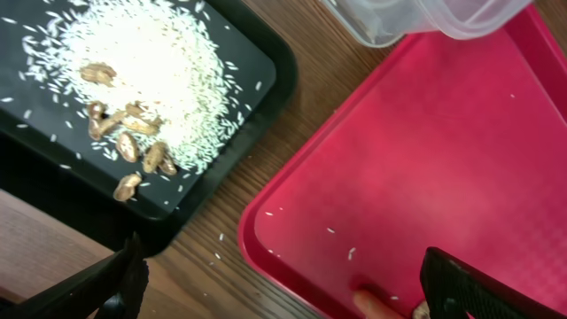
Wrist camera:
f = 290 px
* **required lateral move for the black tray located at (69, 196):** Left
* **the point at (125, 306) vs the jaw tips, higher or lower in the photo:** Lower
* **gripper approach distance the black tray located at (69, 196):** 0.11 m
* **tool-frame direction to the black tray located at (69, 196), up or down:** Down
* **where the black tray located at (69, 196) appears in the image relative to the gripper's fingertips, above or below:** Above
